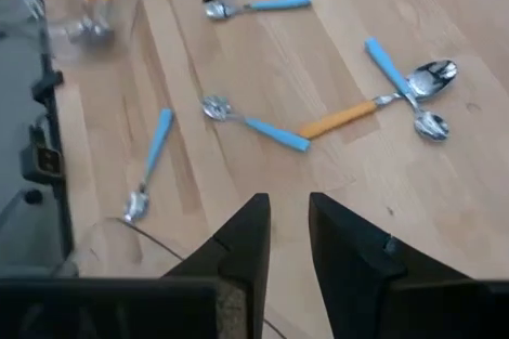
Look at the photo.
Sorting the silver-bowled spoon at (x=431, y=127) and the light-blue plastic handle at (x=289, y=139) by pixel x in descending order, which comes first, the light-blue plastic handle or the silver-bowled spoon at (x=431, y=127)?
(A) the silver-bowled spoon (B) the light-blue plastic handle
A
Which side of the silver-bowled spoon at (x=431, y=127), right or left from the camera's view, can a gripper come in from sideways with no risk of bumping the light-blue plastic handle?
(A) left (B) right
B
